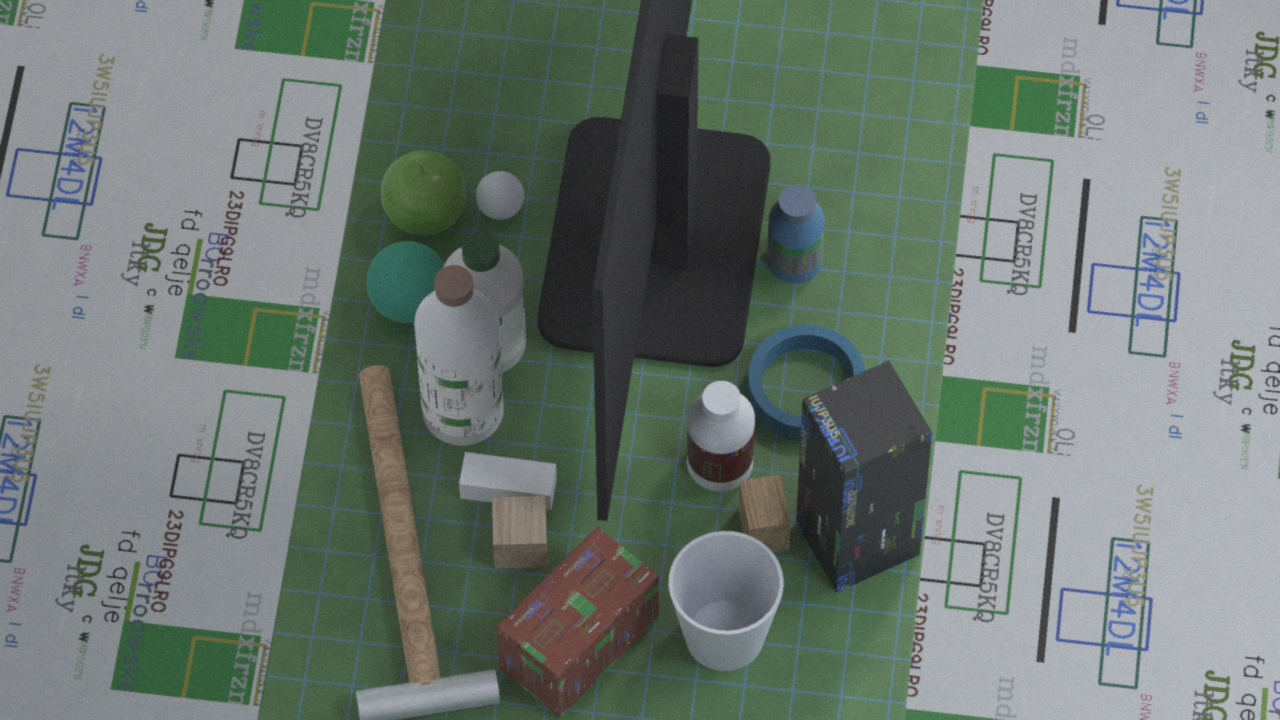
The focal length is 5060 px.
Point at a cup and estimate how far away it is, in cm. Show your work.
Position in the image: (725, 597)
Edges: (709, 533), (751, 660)
Span in pixels = √((751 − 709)² + (660 − 533)²) = 134 px
Real span ≈ 10.7 cm
Depth = focal length × real span / span in pixels = 5060 × 10.7 / 134 = 404.0 cm
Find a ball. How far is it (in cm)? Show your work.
Position in the image: (402, 279)
Edges: (383, 315), (419, 243)
Span in pixels = √((419 − 383)² + (315 − 243)²) = 80 px
Real span ≈ 6.5 cm
Depth = focal length × real span / span in pixels = 5060 × 6.5 / 80 = 411.1 cm
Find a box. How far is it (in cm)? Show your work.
Position in the image: (578, 621)
Edges: (517, 682), (639, 560)
Span in pixels = √((639 − 517)² + (682 − 560)²) = 173 px
Real span ≈ 13.6 cm
Depth = focal length × real span / span in pixels = 5060 × 13.6 / 173 = 397.8 cm
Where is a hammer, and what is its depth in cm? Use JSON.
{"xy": [409, 580], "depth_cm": 399.4}
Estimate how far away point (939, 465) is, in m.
5.044
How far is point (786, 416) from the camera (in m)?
4.065
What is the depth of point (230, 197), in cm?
519.6
